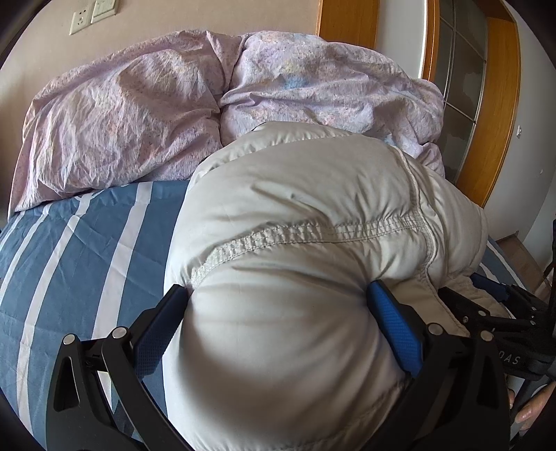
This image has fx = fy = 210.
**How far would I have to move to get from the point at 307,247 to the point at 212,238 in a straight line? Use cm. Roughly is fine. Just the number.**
5

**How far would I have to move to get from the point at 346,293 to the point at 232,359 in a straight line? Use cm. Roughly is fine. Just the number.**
6

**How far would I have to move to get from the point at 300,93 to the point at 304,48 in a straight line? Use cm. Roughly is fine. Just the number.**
10

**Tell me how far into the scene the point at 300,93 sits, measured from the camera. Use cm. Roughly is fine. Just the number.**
32

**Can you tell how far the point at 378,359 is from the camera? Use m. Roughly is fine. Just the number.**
0.07

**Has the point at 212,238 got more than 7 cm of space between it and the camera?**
yes

